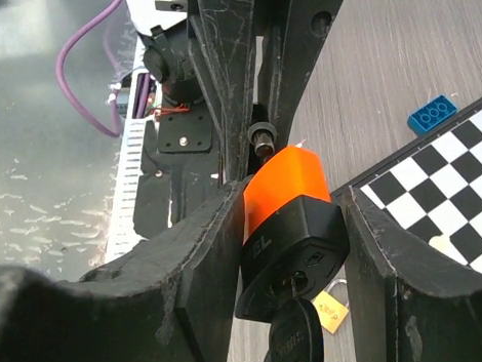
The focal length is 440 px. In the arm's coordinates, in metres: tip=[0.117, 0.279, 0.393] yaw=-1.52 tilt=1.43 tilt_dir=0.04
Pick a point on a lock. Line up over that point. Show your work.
Lock: at (280, 202)
Going straight down, the gripper lands at: (292, 190)
Error right in the picture: about -0.005 m
Error up in the picture: about -0.010 m
Picture right, in the arm's axes = (cos(yaw), sin(yaw)) = (cos(-1.52), sin(-1.52)) = (0.051, -0.999)
Picture up, in the arm's axes = (-sin(yaw), cos(yaw)) = (0.999, 0.051)
Move = error right * picture right + error up * picture up = -0.005 * (0.051, -0.999) + (-0.010) * (0.999, 0.051) = (-0.010, 0.004) m
New position = tip + move = (0.117, 0.279) + (-0.010, 0.004) = (0.107, 0.283) m
Length of the move = sqrt((-0.010)^2 + 0.004^2) = 0.011 m
Lined up to begin with (within 0.02 m)? 0.011 < 0.02, so yes
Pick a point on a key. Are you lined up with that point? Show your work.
Key: at (295, 345)
Going straight down, the gripper lands at: (292, 190)
Error right in the picture: about 0.001 m
Error up in the picture: about -0.049 m
Picture right, in the arm's axes = (cos(yaw), sin(yaw)) = (cos(-1.52), sin(-1.52)) = (0.051, -0.999)
Picture up, in the arm's axes = (-sin(yaw), cos(yaw)) = (0.999, 0.051)
Move = error right * picture right + error up * picture up = 0.001 * (0.051, -0.999) + (-0.049) * (0.999, 0.051) = (-0.049, -0.003) m
New position = tip + move = (0.117, 0.279) + (-0.049, -0.003) = (0.068, 0.276) m
Length of the move = sqrt((-0.049)^2 + (-0.003)^2) = 0.049 m
Lined up (within 0.02 m)? 0.049 >= 0.02, so no
